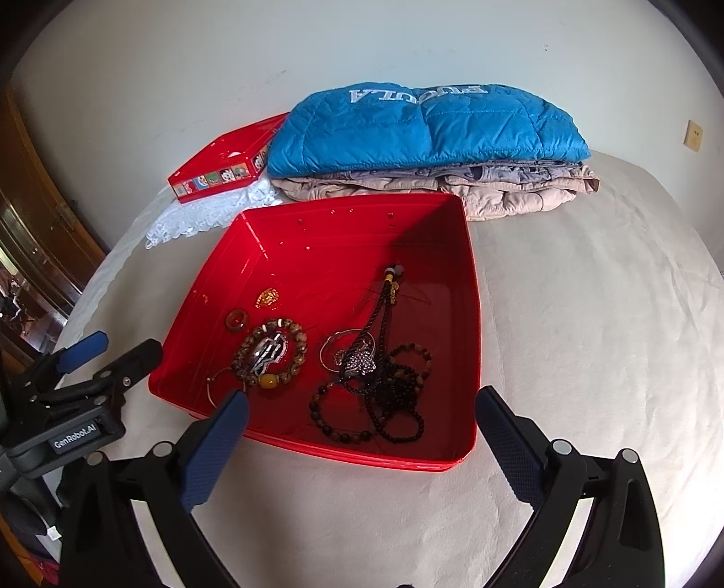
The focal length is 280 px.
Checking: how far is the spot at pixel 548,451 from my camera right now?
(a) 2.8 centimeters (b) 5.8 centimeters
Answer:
b
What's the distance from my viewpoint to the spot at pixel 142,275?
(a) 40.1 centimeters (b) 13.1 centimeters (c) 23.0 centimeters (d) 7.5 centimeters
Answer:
a
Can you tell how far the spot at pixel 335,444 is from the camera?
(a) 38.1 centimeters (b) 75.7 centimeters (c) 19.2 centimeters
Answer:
c
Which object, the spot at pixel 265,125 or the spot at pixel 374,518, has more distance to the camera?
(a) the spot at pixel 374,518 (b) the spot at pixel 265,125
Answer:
b
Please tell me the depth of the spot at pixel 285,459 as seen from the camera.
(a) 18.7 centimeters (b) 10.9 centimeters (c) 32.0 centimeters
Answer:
a
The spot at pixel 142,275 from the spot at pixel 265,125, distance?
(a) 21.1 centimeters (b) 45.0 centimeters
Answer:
b
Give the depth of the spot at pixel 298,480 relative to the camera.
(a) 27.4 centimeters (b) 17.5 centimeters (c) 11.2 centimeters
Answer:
b
